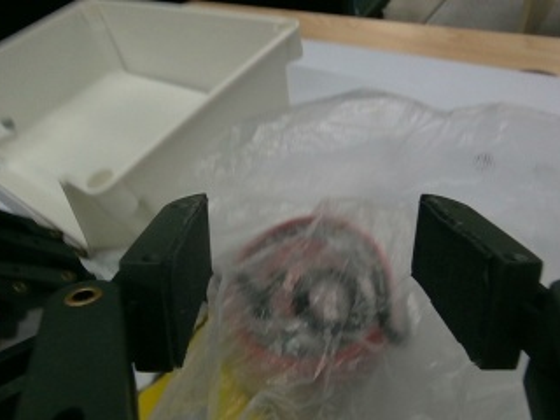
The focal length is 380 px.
Depth reading at the tray at (121, 97)?
[A] 436mm
[B] 300mm
A

Depth reading at the point at (0, 238)?
[A] 406mm
[B] 219mm
[C] 118mm
[D] 64mm
B

Depth reading at the point at (441, 46)?
[A] 397mm
[B] 209mm
A

Depth reading at the point at (447, 266)?
[A] 149mm
[B] 258mm
[C] 86mm
[D] 50mm
C

